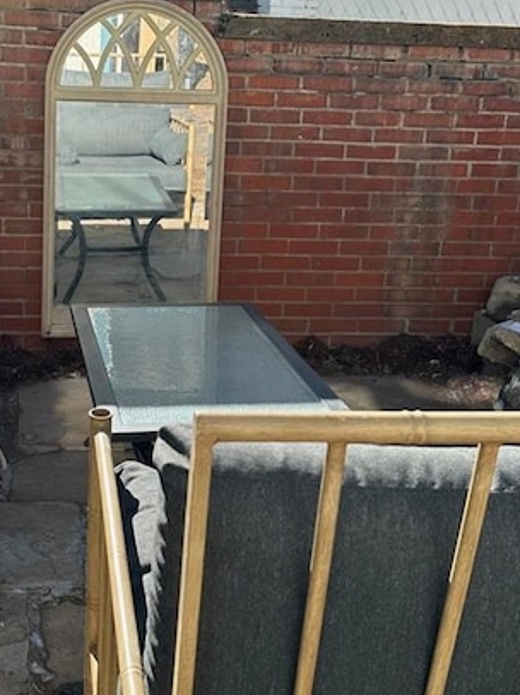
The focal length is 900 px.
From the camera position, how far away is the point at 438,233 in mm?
4473

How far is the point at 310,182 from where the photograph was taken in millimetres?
4262

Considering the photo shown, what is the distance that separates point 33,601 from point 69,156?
2.16 m

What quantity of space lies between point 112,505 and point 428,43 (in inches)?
128

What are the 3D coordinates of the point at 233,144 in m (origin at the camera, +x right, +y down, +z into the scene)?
(-0.12, -0.94, 4.11)

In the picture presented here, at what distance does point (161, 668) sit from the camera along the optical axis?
3.77 ft

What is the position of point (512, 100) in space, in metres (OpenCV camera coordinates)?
(1.19, -1.18, 4.30)

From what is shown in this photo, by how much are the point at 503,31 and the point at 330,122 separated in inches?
35.5

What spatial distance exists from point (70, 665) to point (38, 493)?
2.85 feet

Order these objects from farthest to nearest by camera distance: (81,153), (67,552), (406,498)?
(81,153) > (67,552) > (406,498)

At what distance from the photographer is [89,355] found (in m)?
2.94

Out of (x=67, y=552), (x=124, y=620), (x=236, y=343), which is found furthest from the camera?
(x=236, y=343)

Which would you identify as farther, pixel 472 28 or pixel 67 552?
pixel 472 28

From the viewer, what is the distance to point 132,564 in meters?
1.59

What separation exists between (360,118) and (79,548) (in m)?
2.42

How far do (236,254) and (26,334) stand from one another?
3.51 ft

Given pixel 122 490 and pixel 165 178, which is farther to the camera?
pixel 165 178

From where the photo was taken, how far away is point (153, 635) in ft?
3.80

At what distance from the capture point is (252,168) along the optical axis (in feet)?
13.7

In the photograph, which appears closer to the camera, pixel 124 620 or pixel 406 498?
pixel 406 498

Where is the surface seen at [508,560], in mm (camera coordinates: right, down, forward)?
(281, 238, 1105)

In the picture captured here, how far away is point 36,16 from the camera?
3.68 meters

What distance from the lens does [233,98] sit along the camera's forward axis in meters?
4.02
